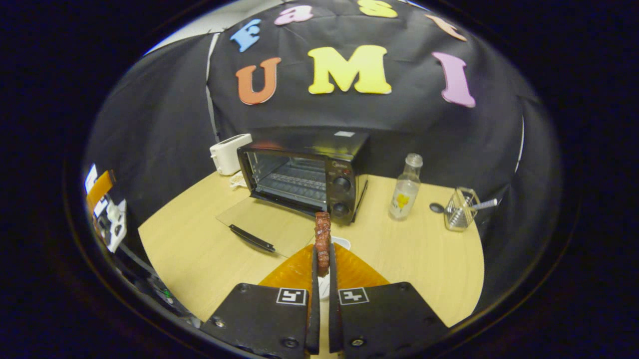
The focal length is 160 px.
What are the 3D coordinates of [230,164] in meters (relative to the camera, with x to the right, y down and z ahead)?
(-0.469, -0.111, 0.728)

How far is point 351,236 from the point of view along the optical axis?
1.210 feet

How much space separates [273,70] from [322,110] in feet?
1.199

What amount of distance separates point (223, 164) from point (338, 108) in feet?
2.055

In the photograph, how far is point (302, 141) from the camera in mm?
418

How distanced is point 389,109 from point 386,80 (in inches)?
5.69

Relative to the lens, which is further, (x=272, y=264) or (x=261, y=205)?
(x=261, y=205)

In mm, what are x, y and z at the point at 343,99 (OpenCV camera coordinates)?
(94, -394, 574)

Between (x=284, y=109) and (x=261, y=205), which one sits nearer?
(x=261, y=205)

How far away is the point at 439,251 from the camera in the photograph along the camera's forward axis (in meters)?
0.278

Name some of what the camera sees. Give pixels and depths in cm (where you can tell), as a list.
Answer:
- bottle [405,188]: 34.9 cm
- open oven [304,172]
- white toaster [228,152]: 68.8 cm

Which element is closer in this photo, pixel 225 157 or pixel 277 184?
pixel 277 184

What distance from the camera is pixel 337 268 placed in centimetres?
9.6

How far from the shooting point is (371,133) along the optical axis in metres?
0.616

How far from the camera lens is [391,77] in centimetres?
45.5

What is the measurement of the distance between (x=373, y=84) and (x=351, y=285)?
700 mm

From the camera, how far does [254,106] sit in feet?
2.285

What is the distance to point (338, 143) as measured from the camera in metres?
0.390
